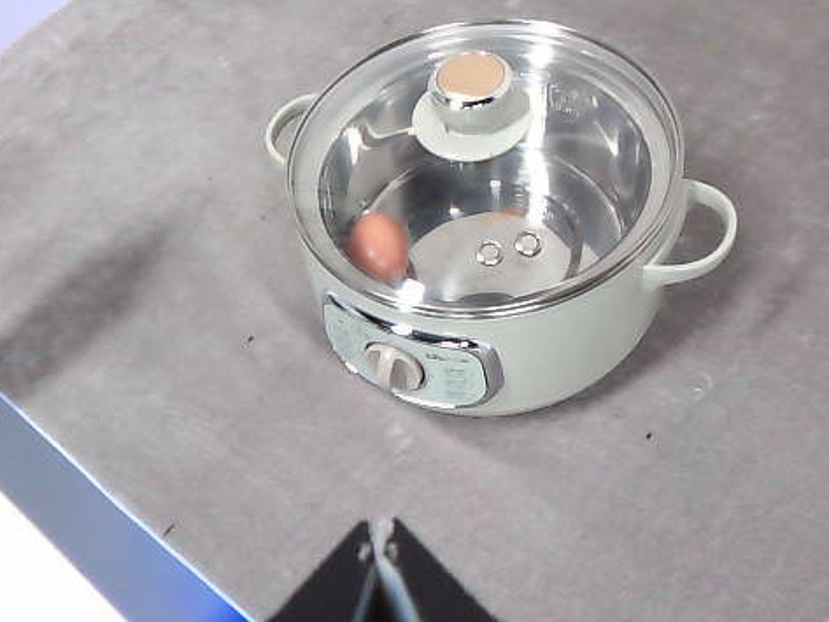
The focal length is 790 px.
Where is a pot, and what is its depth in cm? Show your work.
Position in the image: (507, 349)
Edge pixels: (322, 316), (671, 104)
Apparent size = √((671 − 322)² + (316 − 104)²) = 408 px
Actual size ≈ 24.7 cm
Distance = focal length × actual size / apparent size = 790 × 24.7 / 408 = 47.8 cm
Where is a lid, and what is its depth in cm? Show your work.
Position in the image: (577, 102)
Edge pixels: (290, 182), (682, 155)
Apparent size = √((682 − 290)² + (182 − 155)²) = 393 px
Actual size ≈ 23.7 cm
Distance = focal length × actual size / apparent size = 790 × 23.7 / 393 = 47.6 cm
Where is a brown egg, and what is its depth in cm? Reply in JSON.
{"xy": [379, 244], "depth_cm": 57.0}
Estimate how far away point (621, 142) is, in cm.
50.6
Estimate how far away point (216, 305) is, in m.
0.624
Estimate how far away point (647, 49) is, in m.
0.699
